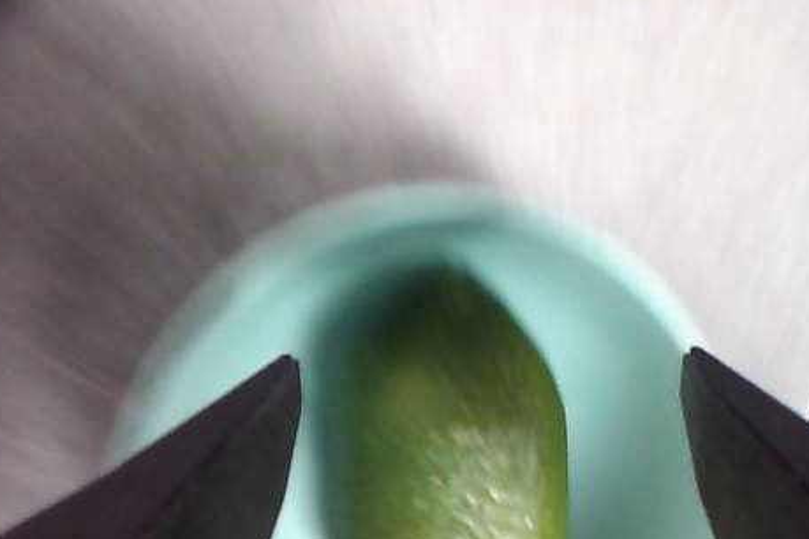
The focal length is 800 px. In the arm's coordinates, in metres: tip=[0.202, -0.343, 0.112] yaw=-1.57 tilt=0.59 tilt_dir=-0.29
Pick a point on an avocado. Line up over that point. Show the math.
Avocado: pixel (455, 465)
Going straight down, the gripper lands at: (461, 368)
Gap right in the picture: about -0.001 m
Gap up in the picture: about -0.019 m
Picture right, in the arm's axes = (cos(yaw), sin(yaw)) = (cos(-1.57), sin(-1.57)) = (0.001, -1.000)
Picture up, in the arm's axes = (-sin(yaw), cos(yaw)) = (1.000, 0.001)
Move = gap right * picture right + gap up * picture up = -0.001 * (0.001, -1.000) + (-0.019) * (1.000, 0.001) = (-0.019, 0.001) m
Target = tip + move = (0.202, -0.343) + (-0.019, 0.001) = (0.183, -0.342) m
Length of the move = sqrt((-0.019)^2 + 0.001^2) = 0.019 m
Lined up already (within 0.02 m)? 0.019 < 0.02, so yes
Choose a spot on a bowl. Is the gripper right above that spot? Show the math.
Bowl: pixel (623, 342)
Going straight down, the gripper lands at: (461, 368)
Gap right in the picture: about 0.038 m
Gap up in the picture: about 0.005 m
Picture right, in the arm's axes = (cos(yaw), sin(yaw)) = (cos(-1.57), sin(-1.57)) = (0.001, -1.000)
Picture up, in the arm's axes = (-sin(yaw), cos(yaw)) = (1.000, 0.001)
Move = gap right * picture right + gap up * picture up = 0.038 * (0.001, -1.000) + 0.005 * (1.000, 0.001) = (0.005, -0.038) m
Target = tip + move = (0.202, -0.343) + (0.005, -0.038) = (0.207, -0.381) m
Length of the move = sqrt(0.005^2 + (-0.038)^2) = 0.038 m
Lined up (within 0.02 m)? 0.038 >= 0.02, so no
